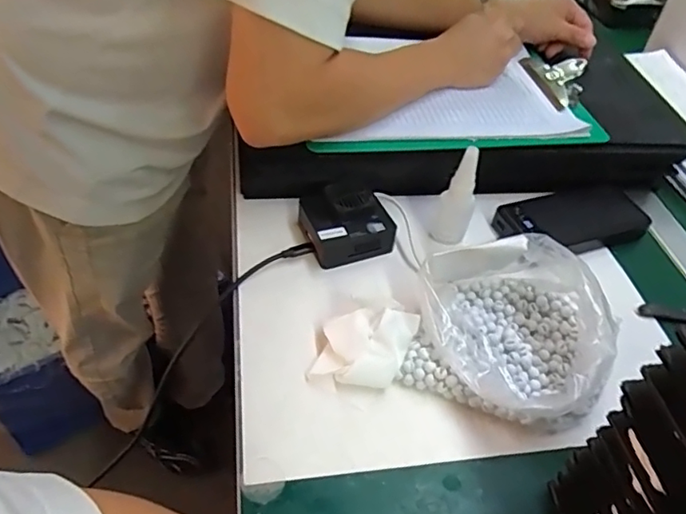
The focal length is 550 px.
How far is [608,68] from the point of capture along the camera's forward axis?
2.290ft

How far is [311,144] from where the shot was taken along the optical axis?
1.718 feet

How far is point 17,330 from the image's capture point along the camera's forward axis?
122.0 centimetres

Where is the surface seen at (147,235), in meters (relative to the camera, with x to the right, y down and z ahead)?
(-0.264, -0.030, 0.740)

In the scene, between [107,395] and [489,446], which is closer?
[489,446]

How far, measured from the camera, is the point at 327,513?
366mm

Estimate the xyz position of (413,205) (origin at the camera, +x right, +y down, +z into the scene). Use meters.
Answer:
(0.075, -0.055, 0.585)

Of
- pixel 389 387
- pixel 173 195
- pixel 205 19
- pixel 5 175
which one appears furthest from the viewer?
pixel 173 195

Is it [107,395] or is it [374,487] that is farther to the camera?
[107,395]

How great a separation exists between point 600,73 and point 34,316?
1.22m

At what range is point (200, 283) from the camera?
1041 millimetres

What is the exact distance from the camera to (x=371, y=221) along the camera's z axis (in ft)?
1.70

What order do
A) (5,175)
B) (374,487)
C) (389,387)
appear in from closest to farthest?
1. (374,487)
2. (389,387)
3. (5,175)

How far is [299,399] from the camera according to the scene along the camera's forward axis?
0.42 m

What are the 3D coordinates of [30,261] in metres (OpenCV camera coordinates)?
(-0.422, 0.006, 0.742)

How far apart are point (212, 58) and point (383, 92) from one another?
7.78 inches

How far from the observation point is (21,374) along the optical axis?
1.01m

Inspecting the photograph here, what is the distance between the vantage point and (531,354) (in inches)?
17.75

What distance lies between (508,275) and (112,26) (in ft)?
1.49

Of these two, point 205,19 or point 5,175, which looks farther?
point 5,175

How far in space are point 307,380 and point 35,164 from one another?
1.386ft

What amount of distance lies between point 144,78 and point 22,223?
249 millimetres

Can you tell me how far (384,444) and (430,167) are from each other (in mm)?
291
